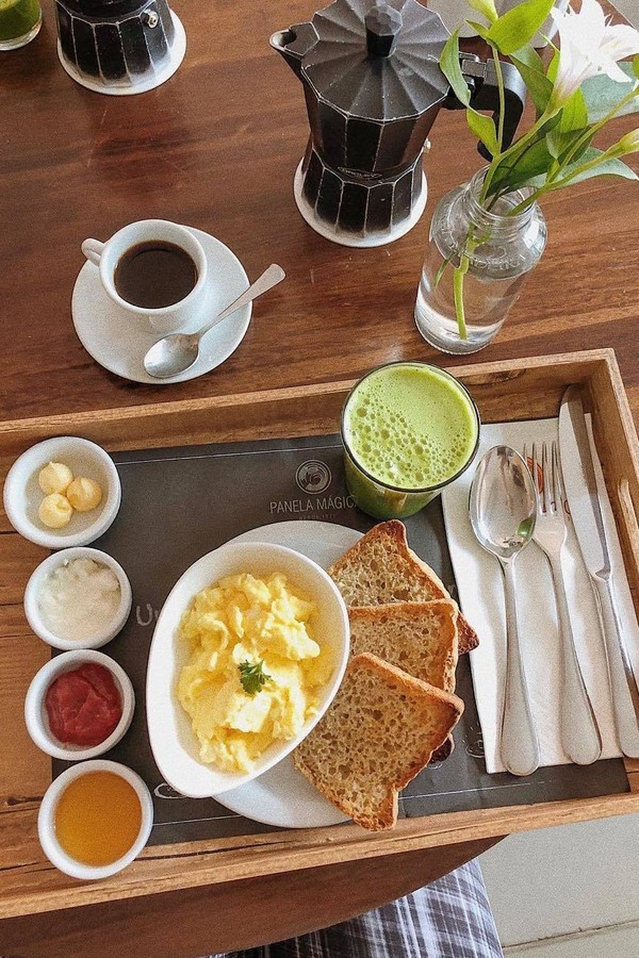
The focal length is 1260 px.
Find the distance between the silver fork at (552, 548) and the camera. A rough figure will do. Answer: 79 centimetres
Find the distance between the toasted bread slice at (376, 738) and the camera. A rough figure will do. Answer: 74 centimetres
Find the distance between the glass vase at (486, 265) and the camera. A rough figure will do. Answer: 77 centimetres
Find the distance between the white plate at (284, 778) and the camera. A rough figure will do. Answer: 73 centimetres
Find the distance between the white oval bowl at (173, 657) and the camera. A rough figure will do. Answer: 70 centimetres
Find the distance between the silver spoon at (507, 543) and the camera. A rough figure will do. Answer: 78 centimetres
